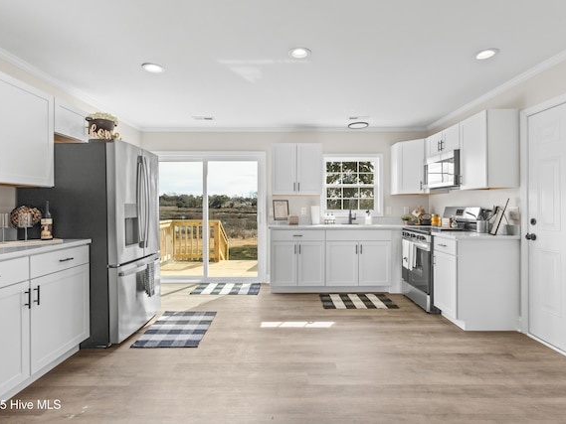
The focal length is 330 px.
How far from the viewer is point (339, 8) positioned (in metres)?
2.13

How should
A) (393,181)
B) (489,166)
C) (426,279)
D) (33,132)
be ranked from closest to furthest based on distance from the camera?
1. (33,132)
2. (489,166)
3. (426,279)
4. (393,181)

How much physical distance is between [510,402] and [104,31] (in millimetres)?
3732

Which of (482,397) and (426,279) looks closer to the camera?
(482,397)

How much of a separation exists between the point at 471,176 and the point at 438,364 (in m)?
2.10

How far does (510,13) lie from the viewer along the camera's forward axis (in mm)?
2165

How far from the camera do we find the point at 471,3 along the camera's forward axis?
206 centimetres

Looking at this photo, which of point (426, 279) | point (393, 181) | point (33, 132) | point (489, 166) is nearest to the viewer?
point (33, 132)

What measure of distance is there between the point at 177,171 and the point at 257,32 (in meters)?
3.46

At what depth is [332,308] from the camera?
4.08 m

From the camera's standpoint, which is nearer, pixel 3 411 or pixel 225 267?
pixel 3 411

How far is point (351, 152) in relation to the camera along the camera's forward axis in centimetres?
536

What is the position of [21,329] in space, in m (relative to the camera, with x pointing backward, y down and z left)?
(-2.18, 0.76, 1.70)

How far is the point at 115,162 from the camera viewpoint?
9.63 ft

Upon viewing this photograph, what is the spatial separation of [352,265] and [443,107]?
2.43 metres

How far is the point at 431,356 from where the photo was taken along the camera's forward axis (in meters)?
2.72

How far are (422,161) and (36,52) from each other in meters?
4.62

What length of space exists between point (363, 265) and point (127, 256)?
310cm

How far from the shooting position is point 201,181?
544 centimetres

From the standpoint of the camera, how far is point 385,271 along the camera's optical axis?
15.6 ft

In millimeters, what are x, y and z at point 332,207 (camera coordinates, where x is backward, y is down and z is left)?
(-5460, -82, -822)

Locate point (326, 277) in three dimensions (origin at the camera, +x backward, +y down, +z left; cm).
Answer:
(-475, 94, -63)

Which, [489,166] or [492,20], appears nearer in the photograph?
[492,20]
